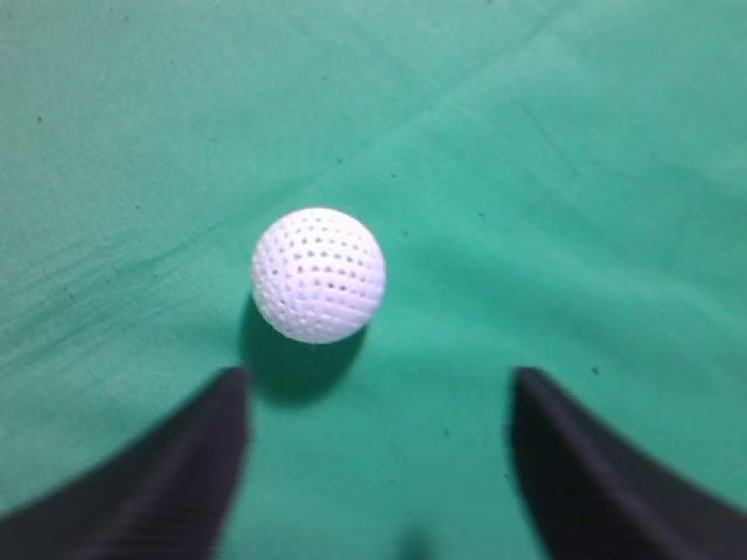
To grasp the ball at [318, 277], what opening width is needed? 3.8 centimetres
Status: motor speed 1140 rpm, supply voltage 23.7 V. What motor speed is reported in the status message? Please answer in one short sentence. The reported motor speed is 1140 rpm.
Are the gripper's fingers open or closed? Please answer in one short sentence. The gripper's fingers are open.
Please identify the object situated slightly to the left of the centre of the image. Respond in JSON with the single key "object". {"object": "white dimpled ball"}
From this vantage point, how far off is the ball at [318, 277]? 15.5 centimetres
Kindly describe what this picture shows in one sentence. The picture shows a white dimpled ball resting on a green surface, with two dark, blurred gripper fingers visible at the lower edge.
